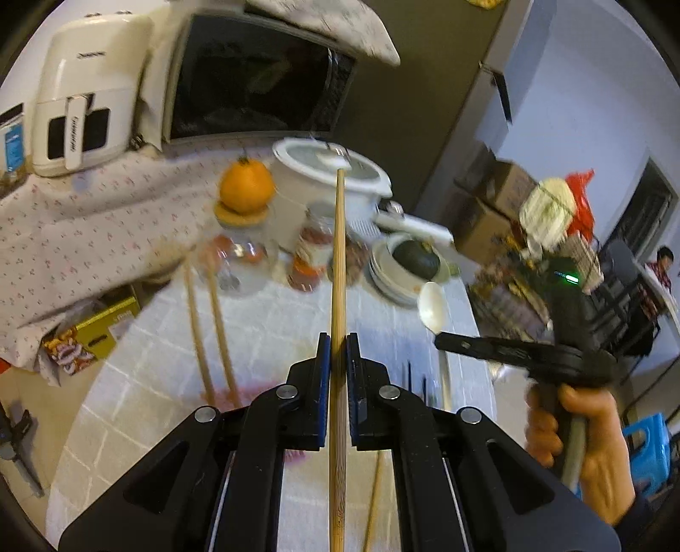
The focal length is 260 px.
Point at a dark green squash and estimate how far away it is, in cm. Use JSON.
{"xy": [416, 255], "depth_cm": 46.1}
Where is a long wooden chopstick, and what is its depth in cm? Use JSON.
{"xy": [338, 315], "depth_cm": 12.9}
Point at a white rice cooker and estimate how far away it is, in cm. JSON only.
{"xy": [303, 173], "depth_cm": 38.3}
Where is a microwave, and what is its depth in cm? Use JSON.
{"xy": [242, 73], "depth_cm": 34.1}
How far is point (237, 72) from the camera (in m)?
0.333
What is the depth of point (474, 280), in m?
0.695
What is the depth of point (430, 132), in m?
0.637
